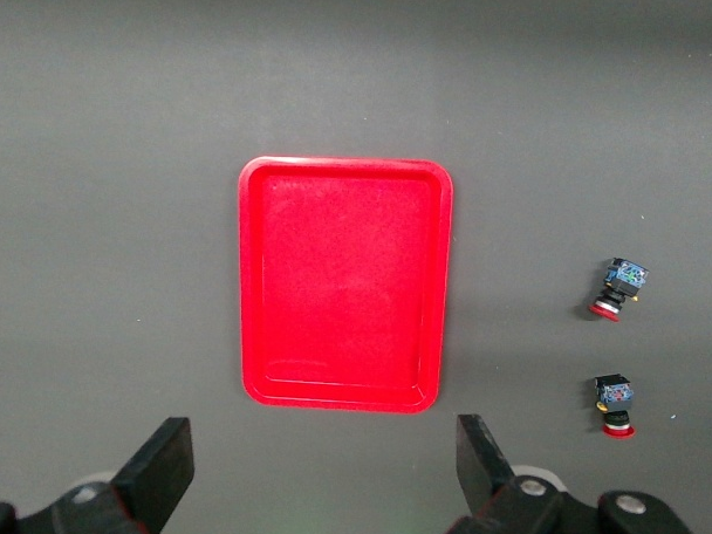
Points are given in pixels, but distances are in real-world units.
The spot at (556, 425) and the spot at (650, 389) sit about 5.3 inches from each other.
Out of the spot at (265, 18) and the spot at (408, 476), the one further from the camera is the spot at (408, 476).
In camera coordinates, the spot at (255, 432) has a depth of 26.0 inches.
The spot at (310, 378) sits 25.1 inches from the camera.
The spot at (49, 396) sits 26.3 inches from the camera.
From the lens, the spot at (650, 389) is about 24.2 inches away.
